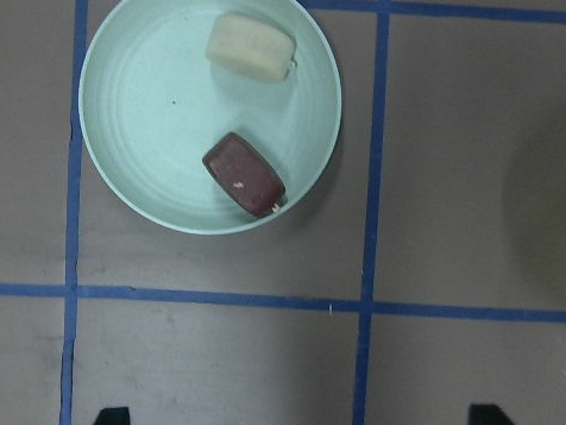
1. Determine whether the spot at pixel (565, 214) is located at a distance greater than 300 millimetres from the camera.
Yes
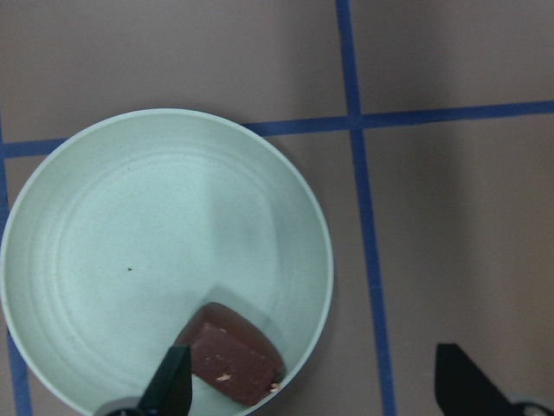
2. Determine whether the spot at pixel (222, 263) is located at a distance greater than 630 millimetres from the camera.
No
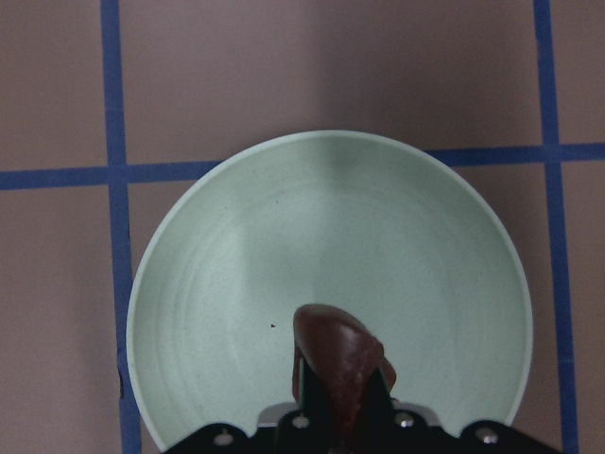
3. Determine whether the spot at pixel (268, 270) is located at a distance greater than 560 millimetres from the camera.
No
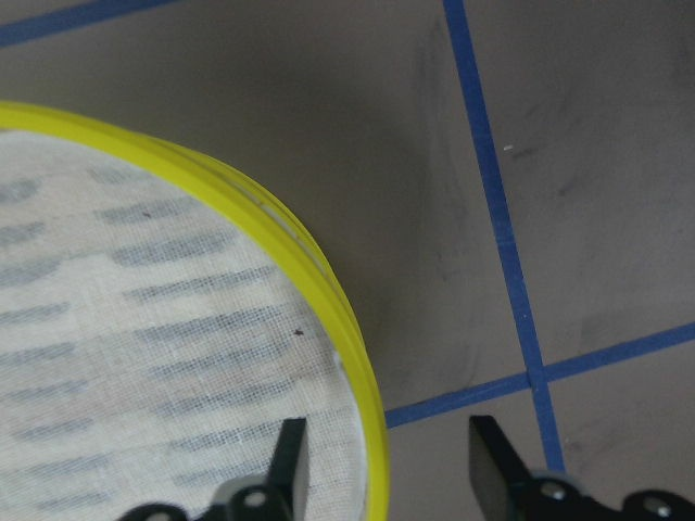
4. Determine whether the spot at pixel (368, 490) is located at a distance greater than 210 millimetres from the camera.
No
